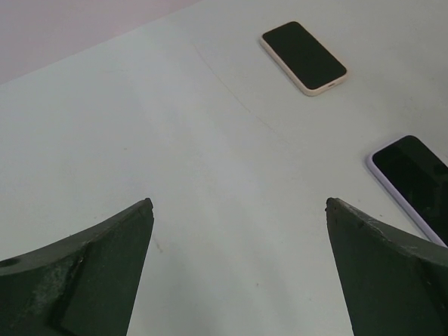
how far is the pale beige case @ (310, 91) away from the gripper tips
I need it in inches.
12.3 in
